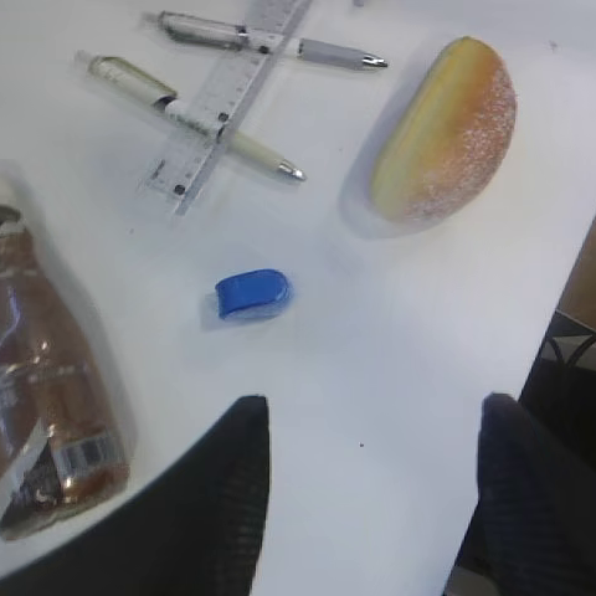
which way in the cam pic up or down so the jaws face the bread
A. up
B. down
A

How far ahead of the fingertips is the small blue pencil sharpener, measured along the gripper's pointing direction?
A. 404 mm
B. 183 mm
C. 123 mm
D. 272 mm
B

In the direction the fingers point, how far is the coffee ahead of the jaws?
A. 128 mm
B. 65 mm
A

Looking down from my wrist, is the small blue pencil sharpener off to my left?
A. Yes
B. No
A

